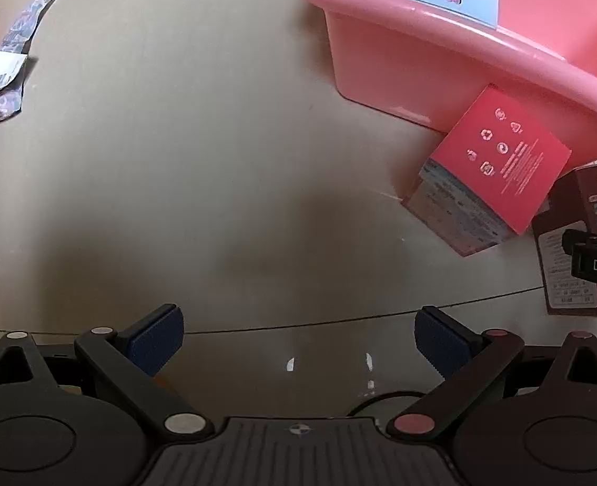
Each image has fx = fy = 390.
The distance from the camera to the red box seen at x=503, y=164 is 19.6 cm.
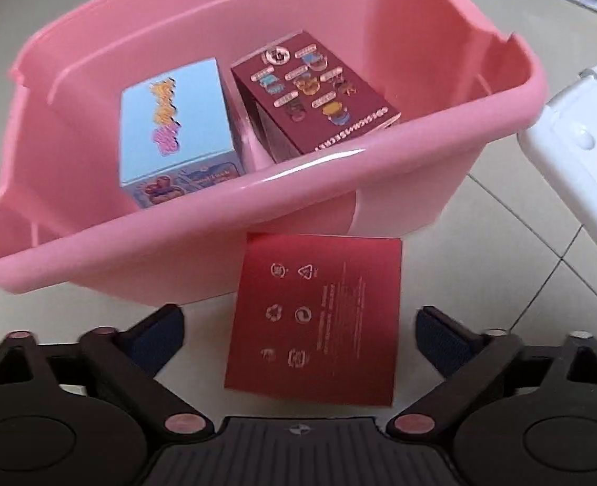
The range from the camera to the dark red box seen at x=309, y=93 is 22.7 cm.
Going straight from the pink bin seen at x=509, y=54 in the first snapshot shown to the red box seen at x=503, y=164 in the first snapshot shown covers 6.3 cm.
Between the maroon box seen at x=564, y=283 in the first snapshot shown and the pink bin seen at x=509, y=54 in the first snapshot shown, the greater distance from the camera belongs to the maroon box.
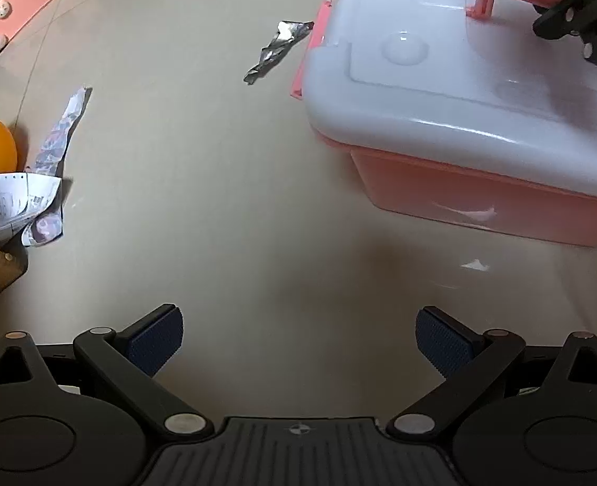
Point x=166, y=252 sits 38.0 cm from the camera.
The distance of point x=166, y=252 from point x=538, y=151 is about 33.7 cm.
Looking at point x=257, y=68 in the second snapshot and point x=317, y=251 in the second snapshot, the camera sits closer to point x=317, y=251 in the second snapshot.
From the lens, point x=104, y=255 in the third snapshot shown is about 39.8 cm away.
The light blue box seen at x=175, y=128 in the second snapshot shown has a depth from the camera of 21.7 cm.
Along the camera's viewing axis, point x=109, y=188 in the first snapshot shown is 33.4 cm out.
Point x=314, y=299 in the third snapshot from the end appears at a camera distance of 30.7 cm.
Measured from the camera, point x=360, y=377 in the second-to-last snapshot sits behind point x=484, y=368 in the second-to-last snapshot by 6.5 cm.
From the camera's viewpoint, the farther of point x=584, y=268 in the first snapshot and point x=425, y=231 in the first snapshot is point x=425, y=231 in the first snapshot.
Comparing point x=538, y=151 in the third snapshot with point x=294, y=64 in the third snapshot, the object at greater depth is point x=294, y=64 in the third snapshot.
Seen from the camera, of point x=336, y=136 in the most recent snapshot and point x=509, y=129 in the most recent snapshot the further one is point x=336, y=136 in the most recent snapshot.
